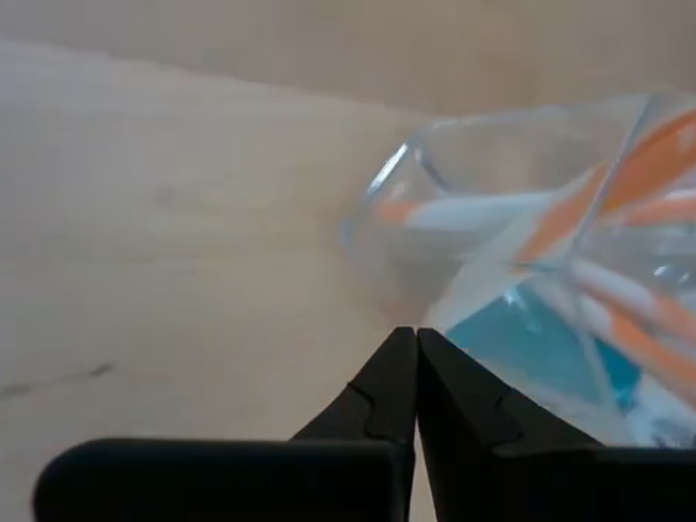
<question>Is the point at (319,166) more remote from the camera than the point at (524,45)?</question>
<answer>No.</answer>
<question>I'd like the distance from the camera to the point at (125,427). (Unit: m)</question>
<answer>About 0.12 meters.</answer>
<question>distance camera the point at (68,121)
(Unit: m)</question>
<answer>About 0.11 meters.</answer>
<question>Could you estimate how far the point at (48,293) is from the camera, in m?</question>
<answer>About 0.11 meters.</answer>
